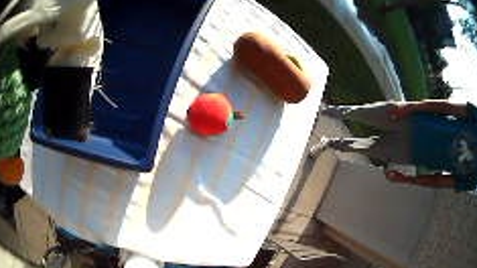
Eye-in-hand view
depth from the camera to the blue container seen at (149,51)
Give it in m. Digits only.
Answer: 0.241
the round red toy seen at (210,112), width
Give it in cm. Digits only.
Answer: 8.4
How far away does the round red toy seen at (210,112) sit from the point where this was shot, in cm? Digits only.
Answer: 24.9
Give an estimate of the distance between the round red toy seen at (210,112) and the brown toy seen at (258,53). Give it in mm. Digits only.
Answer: 154
